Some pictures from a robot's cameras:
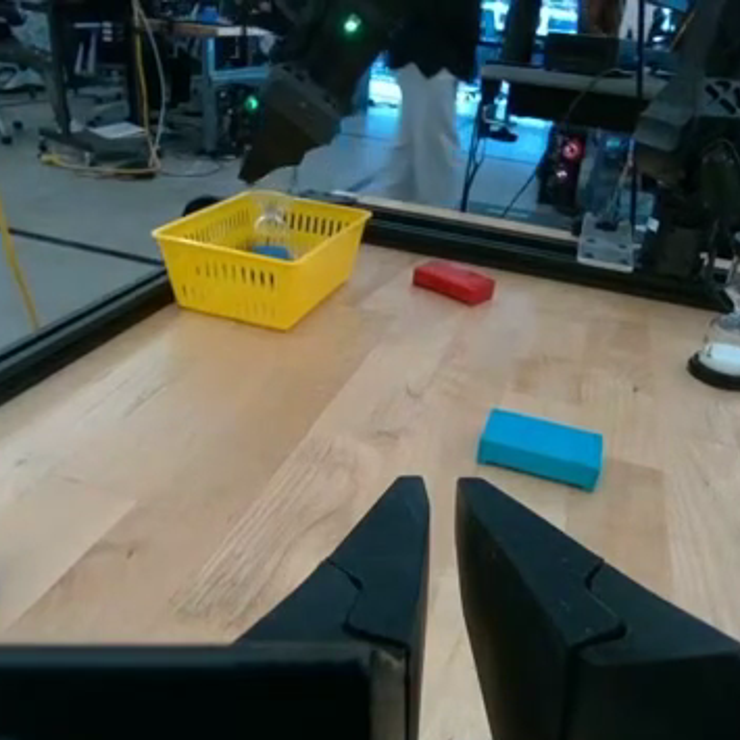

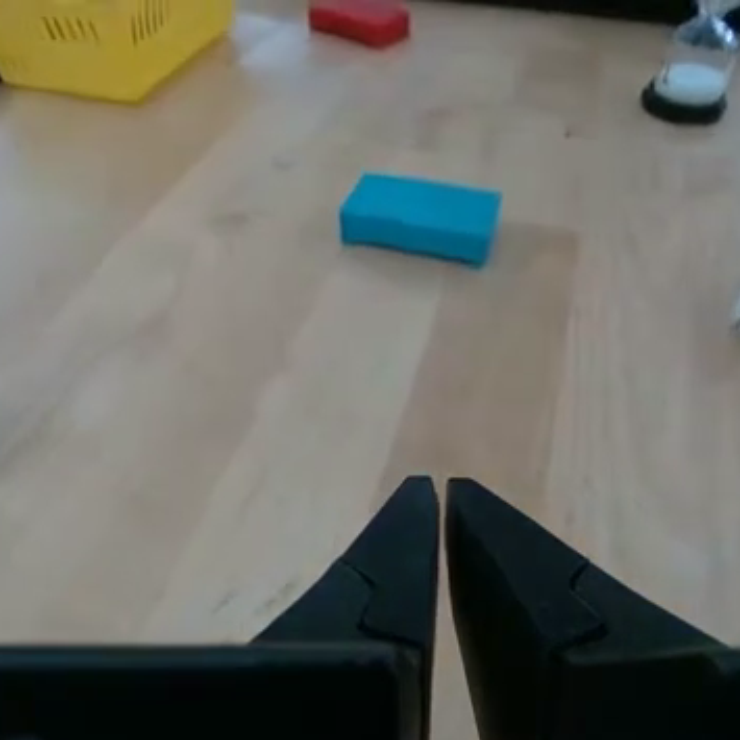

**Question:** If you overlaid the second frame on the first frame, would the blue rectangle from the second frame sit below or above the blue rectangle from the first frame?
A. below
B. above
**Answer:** B

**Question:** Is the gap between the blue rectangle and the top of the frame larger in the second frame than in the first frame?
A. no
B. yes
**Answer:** A

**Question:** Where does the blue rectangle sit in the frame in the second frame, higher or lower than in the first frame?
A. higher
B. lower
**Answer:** A

